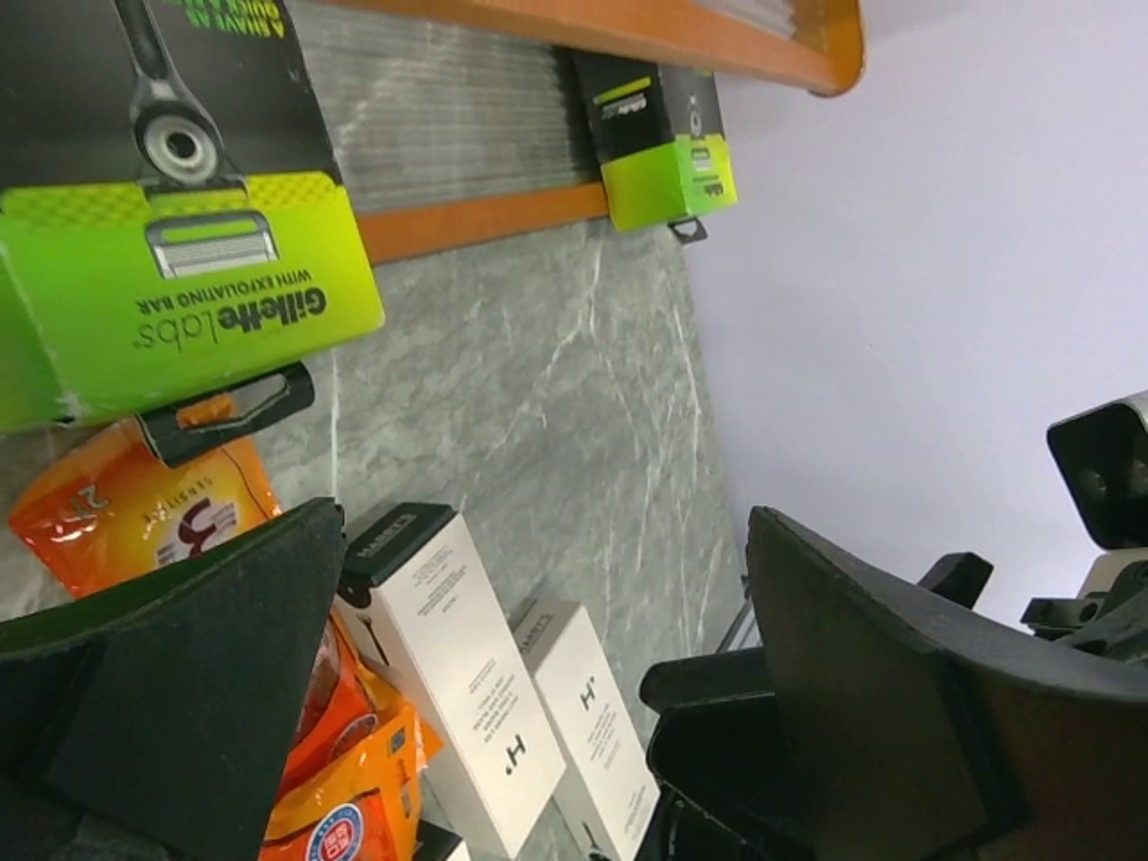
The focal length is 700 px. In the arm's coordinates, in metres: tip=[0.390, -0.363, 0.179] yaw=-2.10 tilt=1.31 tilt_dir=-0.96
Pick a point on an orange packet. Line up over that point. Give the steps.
Orange packet: pixel (110, 515)
Going straight down, the gripper lands at: (191, 530)
Error right in the image ≈ -0.023 m
Error up in the image ≈ 0.003 m
Image right, in the arm's axes = (cos(yaw), sin(yaw)) = (cos(-2.10), sin(-2.10)) = (-0.505, -0.863)
Image up, in the arm's axes = (-sin(yaw), cos(yaw)) = (0.863, -0.505)
Move = error right × image right + error up × image up = -0.023 × (-0.505, -0.863) + 0.003 × (0.863, -0.505) = (0.014, 0.018) m
Goal = tip + move = (0.390, -0.363) + (0.014, 0.018) = (0.404, -0.345) m
Length of the move = √(0.014² + 0.018²) = 0.023 m
Already lined up (within 0.02 m)? 0.023 ≥ 0.02, so no
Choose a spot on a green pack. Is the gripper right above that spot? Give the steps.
Green pack: pixel (655, 115)
Going straight down, the gripper lands at: (191, 530)
Error right in the image ≈ 0.224 m
Error up in the image ≈ 0.261 m
Image right, in the arm's axes = (cos(yaw), sin(yaw)) = (cos(-2.10), sin(-2.10)) = (-0.505, -0.863)
Image up, in the arm's axes = (-sin(yaw), cos(yaw)) = (0.863, -0.505)
Move = error right × image right + error up × image up = 0.224 × (-0.505, -0.863) + 0.261 × (0.863, -0.505) = (0.112, -0.325) m
Goal = tip + move = (0.390, -0.363) + (0.112, -0.325) = (0.502, -0.688) m
Length of the move = √(0.112² + (-0.325)²) = 0.344 m
Lined up (within 0.02 m)? 0.344 ≥ 0.02, so no
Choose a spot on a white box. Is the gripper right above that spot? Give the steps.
White box: pixel (417, 601)
Going straight down, the gripper lands at: (191, 530)
Error right in the image ≈ 0.093 m
Error up in the image ≈ -0.024 m
Image right, in the arm's axes = (cos(yaw), sin(yaw)) = (cos(-2.10), sin(-2.10)) = (-0.505, -0.863)
Image up, in the arm's axes = (-sin(yaw), cos(yaw)) = (0.863, -0.505)
Move = error right × image right + error up × image up = 0.093 × (-0.505, -0.863) + (-0.024) × (0.863, -0.505) = (-0.068, -0.068) m
Goal = tip + move = (0.390, -0.363) + (-0.068, -0.068) = (0.322, -0.431) m
Length of the move = √((-0.068)² + (-0.068)²) = 0.096 m
Lined up (within 0.02 m)? 0.096 ≥ 0.02, so no
